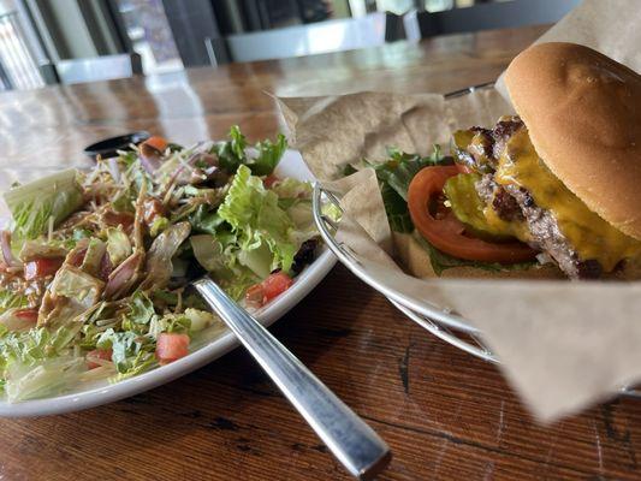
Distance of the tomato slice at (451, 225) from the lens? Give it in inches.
19 in.
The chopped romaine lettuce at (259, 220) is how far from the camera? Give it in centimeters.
53 cm.
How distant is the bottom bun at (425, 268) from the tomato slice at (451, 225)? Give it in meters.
0.03 m.
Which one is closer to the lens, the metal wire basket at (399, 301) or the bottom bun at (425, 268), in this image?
The metal wire basket.
